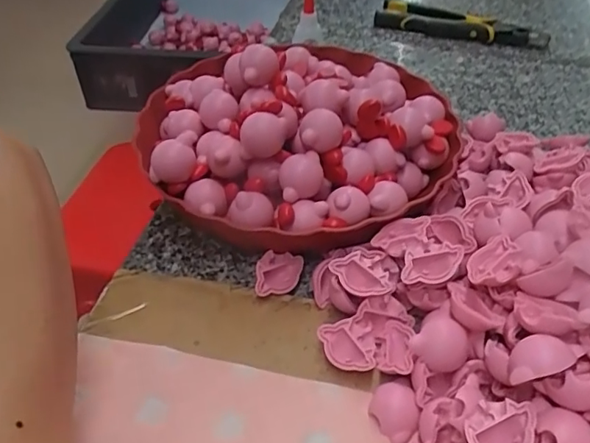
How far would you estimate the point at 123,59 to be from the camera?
83.4 centimetres

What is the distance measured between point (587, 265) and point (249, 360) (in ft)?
0.616

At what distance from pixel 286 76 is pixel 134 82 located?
1.821 ft

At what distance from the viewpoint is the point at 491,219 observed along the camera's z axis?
31.5cm

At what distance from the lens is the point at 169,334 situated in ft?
1.026

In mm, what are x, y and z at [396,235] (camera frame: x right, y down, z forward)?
(63, 9, 329)

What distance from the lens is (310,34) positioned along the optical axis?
0.508m

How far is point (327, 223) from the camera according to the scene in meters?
0.327

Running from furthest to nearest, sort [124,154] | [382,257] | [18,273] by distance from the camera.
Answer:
1. [124,154]
2. [382,257]
3. [18,273]

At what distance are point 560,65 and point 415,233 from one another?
13.97 inches

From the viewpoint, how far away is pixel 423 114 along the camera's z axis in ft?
1.256

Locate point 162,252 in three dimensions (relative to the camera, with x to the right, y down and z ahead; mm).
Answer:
(-93, 21, 373)

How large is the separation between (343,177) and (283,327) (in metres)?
0.106

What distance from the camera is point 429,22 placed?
1.974 ft

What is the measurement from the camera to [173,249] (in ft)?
1.228

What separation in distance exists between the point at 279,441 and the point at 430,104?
25.9 centimetres

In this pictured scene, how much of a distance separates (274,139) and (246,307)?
0.108 m

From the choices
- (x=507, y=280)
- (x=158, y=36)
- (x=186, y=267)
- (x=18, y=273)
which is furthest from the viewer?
(x=158, y=36)

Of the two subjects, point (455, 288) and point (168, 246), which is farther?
point (168, 246)

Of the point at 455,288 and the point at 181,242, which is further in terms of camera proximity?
the point at 181,242

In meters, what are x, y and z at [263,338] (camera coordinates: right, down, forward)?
(-0.019, 0.070, 0.316)

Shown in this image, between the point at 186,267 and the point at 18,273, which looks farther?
the point at 186,267

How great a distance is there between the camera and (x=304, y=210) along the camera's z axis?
1.096 ft
